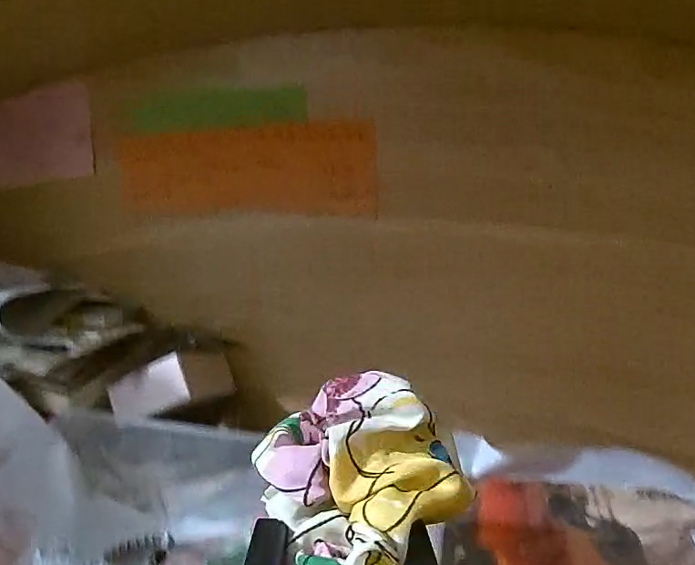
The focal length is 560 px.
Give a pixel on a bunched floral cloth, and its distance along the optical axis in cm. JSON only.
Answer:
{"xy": [360, 518], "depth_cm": 10.9}

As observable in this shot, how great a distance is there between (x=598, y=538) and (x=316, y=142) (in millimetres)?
338

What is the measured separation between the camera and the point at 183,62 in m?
0.384

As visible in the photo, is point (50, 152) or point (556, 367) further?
point (50, 152)

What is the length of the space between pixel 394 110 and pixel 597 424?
0.252 m

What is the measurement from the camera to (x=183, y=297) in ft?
1.434

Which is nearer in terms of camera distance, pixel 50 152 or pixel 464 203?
pixel 464 203

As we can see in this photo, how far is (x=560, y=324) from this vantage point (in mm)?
354

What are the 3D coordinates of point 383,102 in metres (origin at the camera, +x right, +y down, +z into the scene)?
(0.023, -0.118, 0.353)

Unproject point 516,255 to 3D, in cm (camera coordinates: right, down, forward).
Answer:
(10.8, -2.0, 35.3)

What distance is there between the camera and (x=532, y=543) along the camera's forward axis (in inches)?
13.18

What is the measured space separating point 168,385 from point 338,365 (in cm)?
12.4

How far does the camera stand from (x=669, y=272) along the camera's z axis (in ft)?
1.052

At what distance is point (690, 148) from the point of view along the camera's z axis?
11.68 inches

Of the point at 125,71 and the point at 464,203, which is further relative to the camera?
the point at 125,71

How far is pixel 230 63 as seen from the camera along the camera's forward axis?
1.228ft

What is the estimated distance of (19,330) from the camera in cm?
36.0

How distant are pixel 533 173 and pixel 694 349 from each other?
15.8 centimetres
